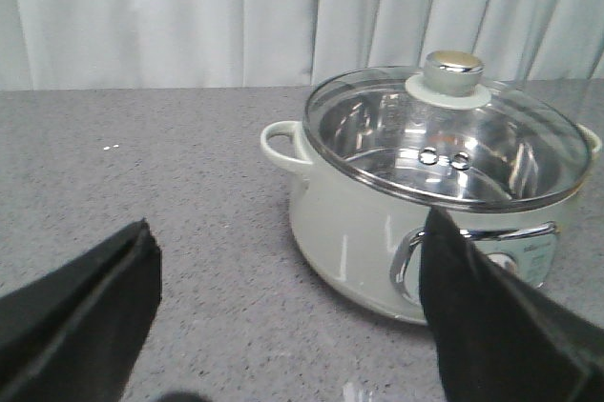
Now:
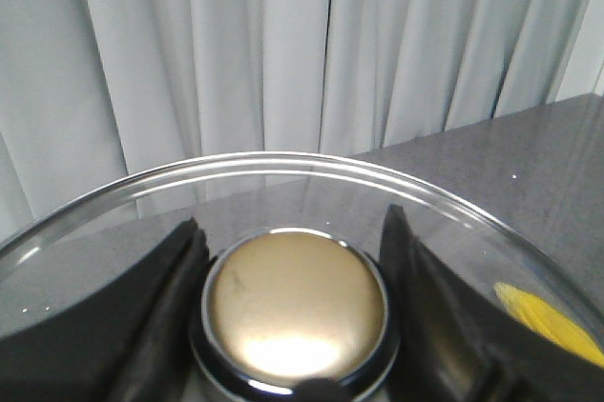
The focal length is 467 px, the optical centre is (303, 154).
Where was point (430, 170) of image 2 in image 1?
[570, 99]
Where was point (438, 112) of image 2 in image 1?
[587, 56]
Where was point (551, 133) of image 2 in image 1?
out of view
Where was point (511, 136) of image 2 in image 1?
out of view
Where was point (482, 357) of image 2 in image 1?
on the gripper
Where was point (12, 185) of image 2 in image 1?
[236, 33]
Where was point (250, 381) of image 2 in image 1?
out of view
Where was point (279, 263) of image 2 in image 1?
out of view
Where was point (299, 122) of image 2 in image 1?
[455, 33]
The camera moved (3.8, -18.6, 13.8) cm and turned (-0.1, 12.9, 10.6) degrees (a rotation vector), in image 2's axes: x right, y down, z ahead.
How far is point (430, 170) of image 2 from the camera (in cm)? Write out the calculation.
Match in image 1: (570, 99)
Lens distortion: small
Without the rotation = (570, 99) rotated by (0.1, -12.9, -10.6) degrees = (432, 69)
Parallax in y = 69 − 170 = -101 px
Pixels from centre = 69 − 154 = -85 px
Depth = (focal length × move down − pixels from centre × move ahead) / parallax = (467 × (-18.6) − (-85) × 13.8) / (-101) = (-8686.2 − (-1173)) / (-101) = -7513.2 / (-101) = 74.4 cm
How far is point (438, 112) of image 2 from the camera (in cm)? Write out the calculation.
Match in image 1: (587, 56)
Lens distortion: small
Without the rotation = (587, 56) rotated by (0.1, -12.9, -10.6) degrees = (439, 28)
Parallax in y = 28 − 112 = -84 px
Pixels from centre = 28 − 154 = -126 px
Depth = (focal length × move down − pixels from centre × move ahead) / parallax = (467 × (-18.6) − (-126) × 13.8) / (-84) = (-8686.2 − (-1738.8)) / (-84) = -6947.4 / (-84) = 82.7 cm
